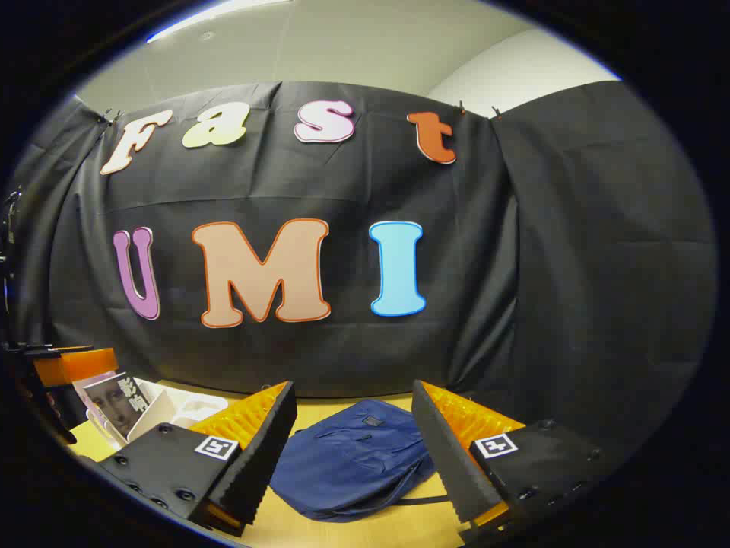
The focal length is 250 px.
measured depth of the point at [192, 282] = 55.3 centimetres
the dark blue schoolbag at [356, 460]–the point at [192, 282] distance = 63.6 centimetres
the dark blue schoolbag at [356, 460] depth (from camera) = 33.3 centimetres
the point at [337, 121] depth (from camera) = 66.5 centimetres
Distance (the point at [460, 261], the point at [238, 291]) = 68.1 centimetres
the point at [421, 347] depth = 73.6 centimetres
